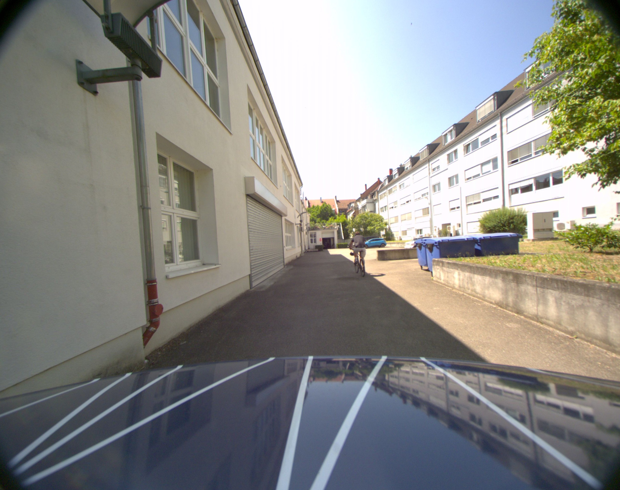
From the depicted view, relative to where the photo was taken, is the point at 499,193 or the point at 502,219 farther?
the point at 499,193

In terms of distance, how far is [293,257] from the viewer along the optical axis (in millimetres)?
17837

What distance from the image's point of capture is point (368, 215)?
48556 millimetres

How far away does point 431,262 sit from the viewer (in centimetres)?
709

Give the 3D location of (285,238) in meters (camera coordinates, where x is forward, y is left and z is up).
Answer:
(16.74, 1.95, 0.69)

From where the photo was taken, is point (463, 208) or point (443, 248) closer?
point (443, 248)

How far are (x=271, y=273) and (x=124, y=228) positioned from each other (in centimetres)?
780

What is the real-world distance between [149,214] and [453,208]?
33.5m

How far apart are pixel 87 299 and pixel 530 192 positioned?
27386mm

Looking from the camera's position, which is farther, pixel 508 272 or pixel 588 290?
pixel 508 272

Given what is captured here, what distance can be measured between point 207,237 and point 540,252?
36.5 ft

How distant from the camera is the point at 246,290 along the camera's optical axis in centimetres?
706

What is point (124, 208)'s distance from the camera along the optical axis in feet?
8.82

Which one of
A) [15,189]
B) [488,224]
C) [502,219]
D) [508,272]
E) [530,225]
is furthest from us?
[488,224]

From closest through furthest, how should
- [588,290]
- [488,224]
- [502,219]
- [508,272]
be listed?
[588,290] → [508,272] → [502,219] → [488,224]

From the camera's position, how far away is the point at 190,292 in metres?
4.08

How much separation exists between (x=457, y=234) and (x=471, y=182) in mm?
6344

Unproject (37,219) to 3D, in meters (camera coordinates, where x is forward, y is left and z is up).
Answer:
(1.87, 2.35, 0.24)

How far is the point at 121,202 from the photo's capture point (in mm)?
2650

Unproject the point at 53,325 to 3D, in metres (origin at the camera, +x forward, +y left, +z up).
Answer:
(1.94, 2.29, -0.69)

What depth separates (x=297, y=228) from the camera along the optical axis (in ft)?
74.6

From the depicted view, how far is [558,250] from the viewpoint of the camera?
833 cm

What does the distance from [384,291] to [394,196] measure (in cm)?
4294
